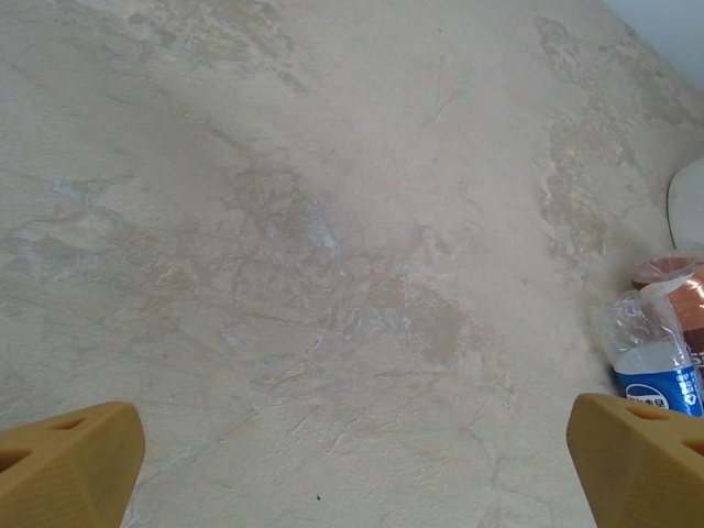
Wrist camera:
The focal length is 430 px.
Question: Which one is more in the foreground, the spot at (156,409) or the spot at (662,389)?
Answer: the spot at (156,409)

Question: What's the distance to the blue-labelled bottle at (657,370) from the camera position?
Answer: 28.6 cm

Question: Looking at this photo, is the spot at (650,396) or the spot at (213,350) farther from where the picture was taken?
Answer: the spot at (650,396)

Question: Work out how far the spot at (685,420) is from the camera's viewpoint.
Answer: 7.4 cm

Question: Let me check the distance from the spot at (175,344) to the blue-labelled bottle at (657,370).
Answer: 30.3 cm

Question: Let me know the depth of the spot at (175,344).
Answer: 19.1 cm

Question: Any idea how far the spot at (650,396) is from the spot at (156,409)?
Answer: 31.2 cm

